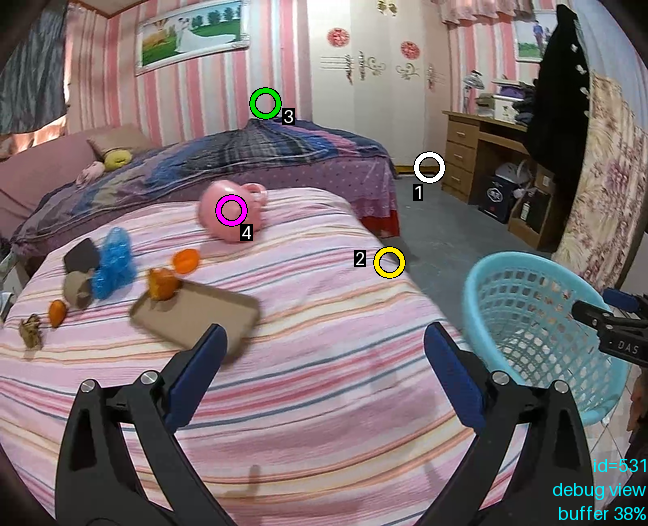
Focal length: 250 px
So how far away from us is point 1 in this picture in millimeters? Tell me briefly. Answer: Close to 2503mm.
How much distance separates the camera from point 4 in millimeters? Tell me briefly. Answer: 298mm or so.
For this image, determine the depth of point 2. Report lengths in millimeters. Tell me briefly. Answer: 285mm or so.
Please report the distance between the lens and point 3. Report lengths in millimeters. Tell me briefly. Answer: The camera is 2305mm from point 3.
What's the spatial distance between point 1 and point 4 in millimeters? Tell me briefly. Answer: It's about 2726mm.
